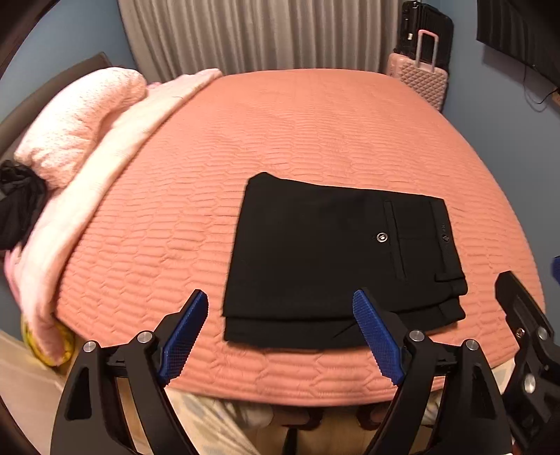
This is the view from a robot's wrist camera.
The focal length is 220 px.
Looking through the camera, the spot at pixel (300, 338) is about two hundred twenty-eight millimetres away.
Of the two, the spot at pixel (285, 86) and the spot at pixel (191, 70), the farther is the spot at pixel (191, 70).
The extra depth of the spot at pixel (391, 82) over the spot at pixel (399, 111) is two hundred twenty-nine millimetres.
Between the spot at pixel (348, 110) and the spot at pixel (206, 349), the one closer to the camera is the spot at pixel (206, 349).
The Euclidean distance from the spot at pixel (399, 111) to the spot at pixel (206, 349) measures eight hundred fifty-five millimetres.
